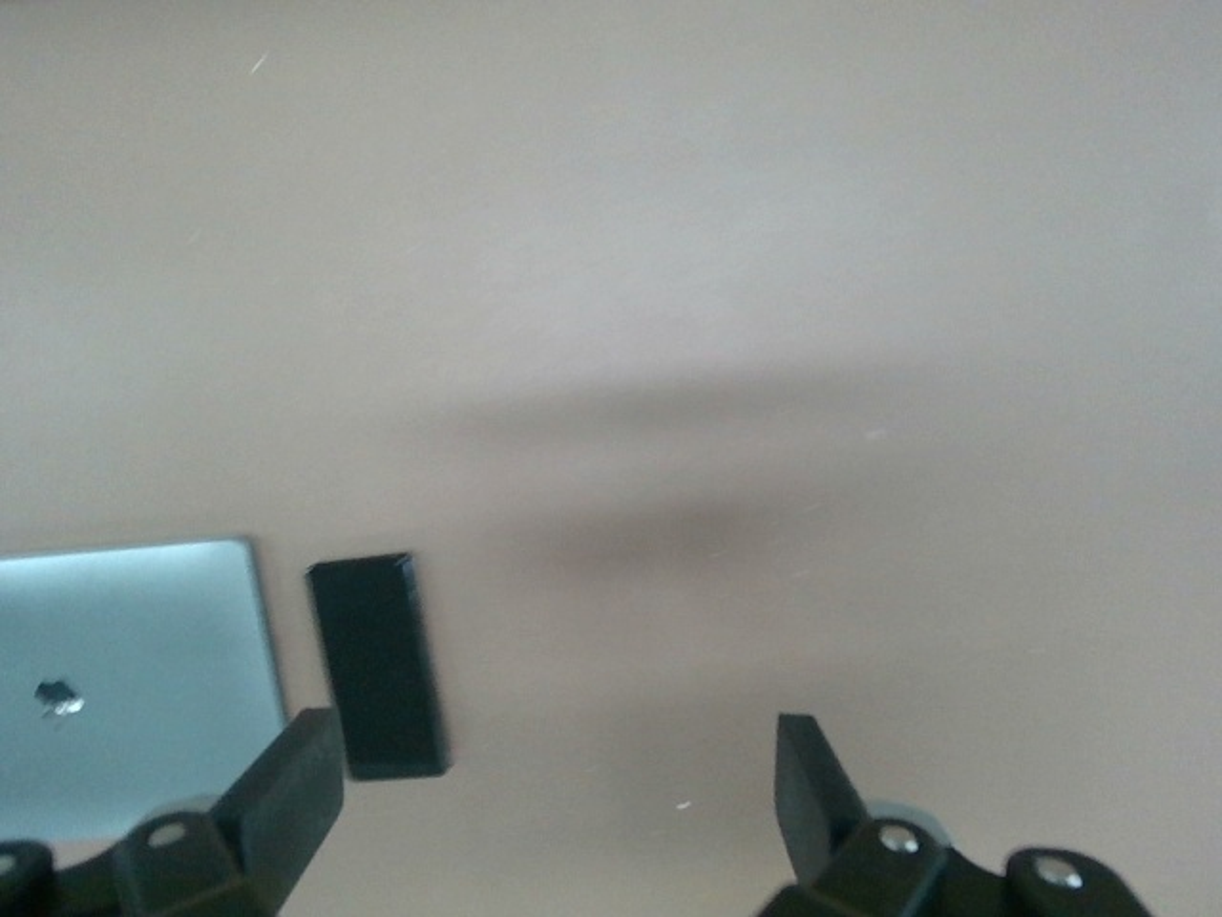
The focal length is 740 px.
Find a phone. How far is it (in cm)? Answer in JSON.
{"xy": [377, 661], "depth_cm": 50.2}
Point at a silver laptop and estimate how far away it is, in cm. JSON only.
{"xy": [125, 669], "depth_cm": 51.3}
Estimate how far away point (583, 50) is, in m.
0.430
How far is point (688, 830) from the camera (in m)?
0.516
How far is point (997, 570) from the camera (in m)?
0.471
